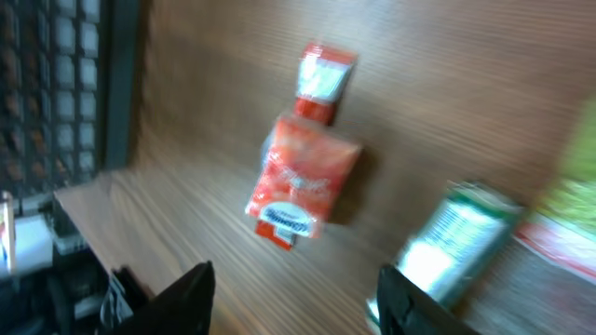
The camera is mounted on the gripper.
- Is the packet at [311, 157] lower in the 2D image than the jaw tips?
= no
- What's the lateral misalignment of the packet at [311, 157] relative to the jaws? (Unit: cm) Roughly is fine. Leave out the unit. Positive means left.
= -1
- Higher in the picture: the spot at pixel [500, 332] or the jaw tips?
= the jaw tips
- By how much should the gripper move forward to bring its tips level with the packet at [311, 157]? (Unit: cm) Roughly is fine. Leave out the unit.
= 10
